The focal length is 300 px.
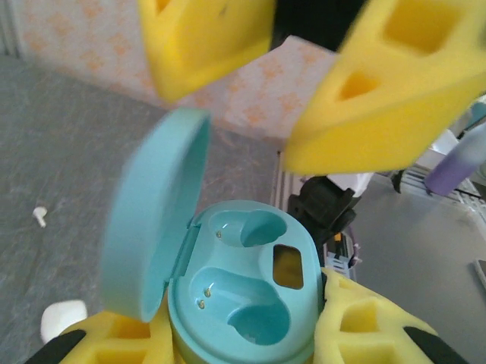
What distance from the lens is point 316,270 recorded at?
82 millimetres

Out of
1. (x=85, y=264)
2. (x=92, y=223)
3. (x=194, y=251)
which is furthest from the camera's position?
(x=92, y=223)

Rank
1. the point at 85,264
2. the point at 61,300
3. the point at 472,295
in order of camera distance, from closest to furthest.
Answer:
the point at 61,300 < the point at 85,264 < the point at 472,295

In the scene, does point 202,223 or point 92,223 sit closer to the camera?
point 202,223

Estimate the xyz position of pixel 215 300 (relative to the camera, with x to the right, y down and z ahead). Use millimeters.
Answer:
(-6, 30, 75)

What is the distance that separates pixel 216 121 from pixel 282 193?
0.935ft

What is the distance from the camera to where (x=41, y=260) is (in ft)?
1.285

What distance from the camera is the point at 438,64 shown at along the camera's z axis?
0.157 feet

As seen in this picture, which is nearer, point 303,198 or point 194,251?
point 194,251

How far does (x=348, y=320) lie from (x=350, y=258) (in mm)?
518

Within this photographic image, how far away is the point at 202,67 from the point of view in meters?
0.076

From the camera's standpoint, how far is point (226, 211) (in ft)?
0.320

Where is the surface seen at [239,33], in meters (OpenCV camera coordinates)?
(0.000, -0.043, 0.086)

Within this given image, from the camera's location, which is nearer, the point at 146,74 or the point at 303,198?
the point at 303,198

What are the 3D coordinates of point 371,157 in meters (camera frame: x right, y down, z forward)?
(0.028, -0.005, 0.063)

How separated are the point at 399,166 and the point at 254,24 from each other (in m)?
0.060

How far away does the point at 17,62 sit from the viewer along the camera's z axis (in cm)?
69.6

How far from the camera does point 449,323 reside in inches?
19.89

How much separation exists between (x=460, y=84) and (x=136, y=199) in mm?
57

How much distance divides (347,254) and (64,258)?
18.13 inches

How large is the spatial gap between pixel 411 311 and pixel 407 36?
0.574 m

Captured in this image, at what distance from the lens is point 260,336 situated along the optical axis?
0.073m

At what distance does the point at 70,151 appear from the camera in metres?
0.543
